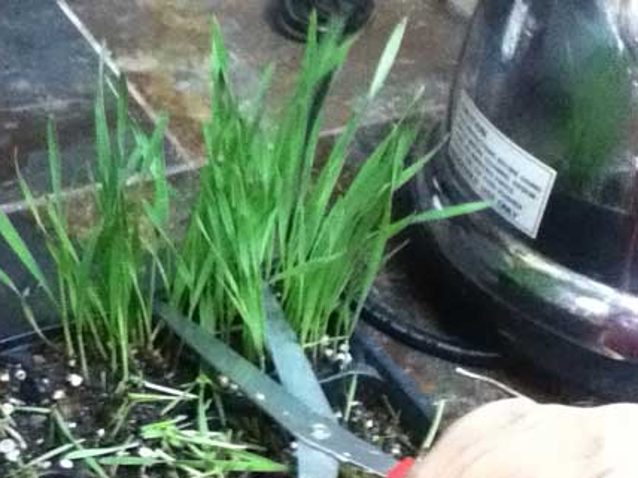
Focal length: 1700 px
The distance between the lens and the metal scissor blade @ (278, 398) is 52.7 cm.
